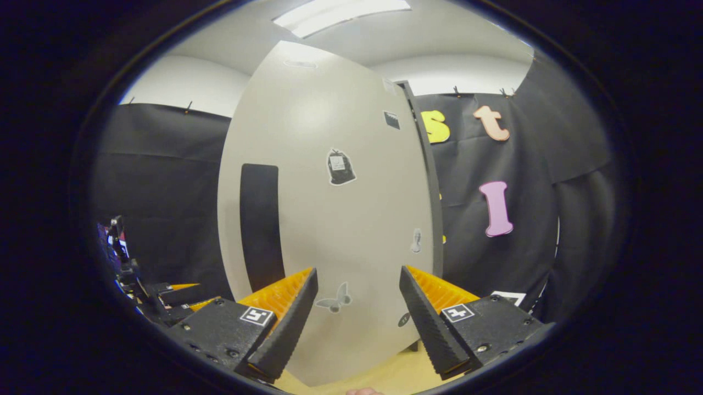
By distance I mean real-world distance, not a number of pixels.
How distant is point (444, 220) from point (210, 208)? 52.1 inches
Say which is nearer to the lens: point (434, 236) or point (370, 192). Point (370, 192)
hey which is further back, point (420, 226) or point (210, 208) Point (210, 208)
Which has more distance from the camera: point (235, 291) or point (444, 220)? Point (444, 220)
Give the 3D distance separating point (235, 291) and point (420, 226). 12.1 inches
Compute the depth of point (463, 261) in camera coordinates. 25.1 inches
Quick check: how far is point (434, 236) from point (370, 192)? 7.4 inches
